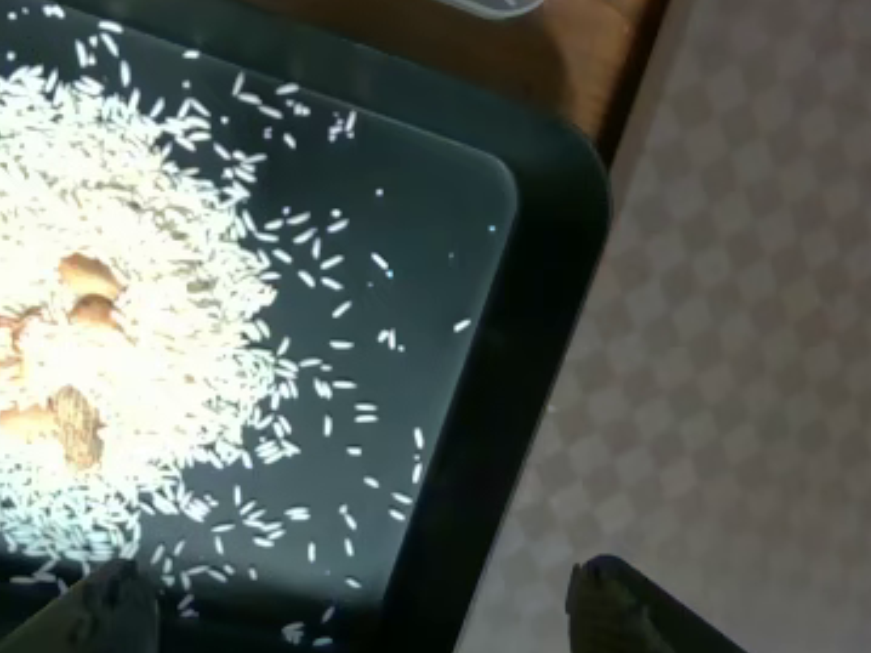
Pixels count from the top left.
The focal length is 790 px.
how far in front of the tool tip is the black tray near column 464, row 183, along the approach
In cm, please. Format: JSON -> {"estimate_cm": 15.8}
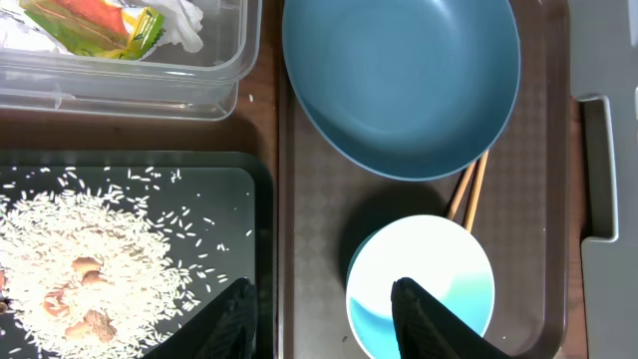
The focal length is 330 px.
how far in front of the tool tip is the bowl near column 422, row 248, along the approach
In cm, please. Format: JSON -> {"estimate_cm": 15.9}
